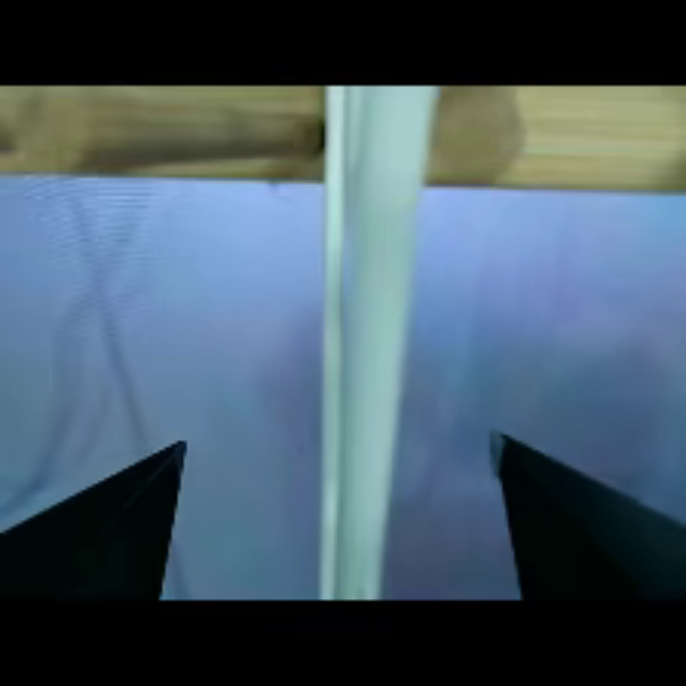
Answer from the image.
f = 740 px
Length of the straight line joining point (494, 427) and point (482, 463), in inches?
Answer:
0.4 inches
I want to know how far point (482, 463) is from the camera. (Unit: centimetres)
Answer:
16.8 centimetres
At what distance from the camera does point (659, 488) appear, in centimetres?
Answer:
15.9 centimetres
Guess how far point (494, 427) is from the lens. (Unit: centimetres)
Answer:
16.5 centimetres
